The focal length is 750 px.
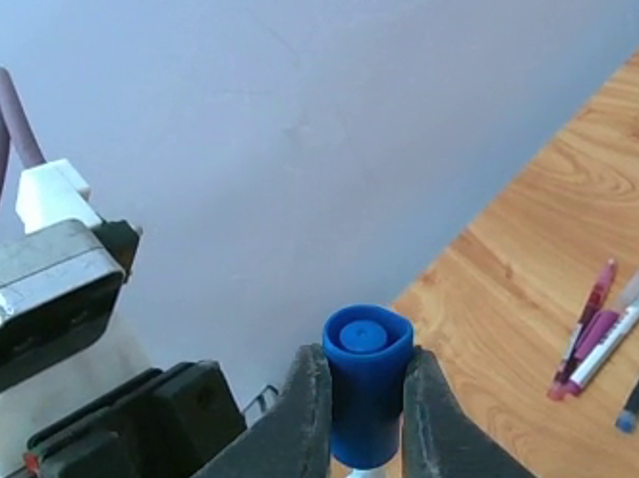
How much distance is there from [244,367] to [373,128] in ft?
0.941

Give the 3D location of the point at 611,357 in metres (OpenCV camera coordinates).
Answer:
(0.197, 0.080, 0.491)

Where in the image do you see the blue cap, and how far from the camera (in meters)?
(365,344), 0.134 meters

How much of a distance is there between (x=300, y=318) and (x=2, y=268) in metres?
0.607

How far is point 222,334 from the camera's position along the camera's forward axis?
0.789m

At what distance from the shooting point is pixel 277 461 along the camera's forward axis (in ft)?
0.293

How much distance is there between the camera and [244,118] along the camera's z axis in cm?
72.6

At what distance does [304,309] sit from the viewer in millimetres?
800

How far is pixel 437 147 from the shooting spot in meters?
0.775

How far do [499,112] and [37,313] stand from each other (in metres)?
0.650

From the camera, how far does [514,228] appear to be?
2.228 ft

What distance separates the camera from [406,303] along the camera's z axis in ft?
2.400

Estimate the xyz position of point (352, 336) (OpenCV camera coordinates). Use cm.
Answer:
(0.6, 1.8, 13.6)

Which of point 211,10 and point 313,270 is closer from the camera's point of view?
point 211,10

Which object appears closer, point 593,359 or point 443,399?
point 443,399

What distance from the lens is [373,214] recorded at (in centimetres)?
78.4

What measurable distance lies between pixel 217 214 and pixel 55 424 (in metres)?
0.523

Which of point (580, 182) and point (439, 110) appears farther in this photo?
point (439, 110)
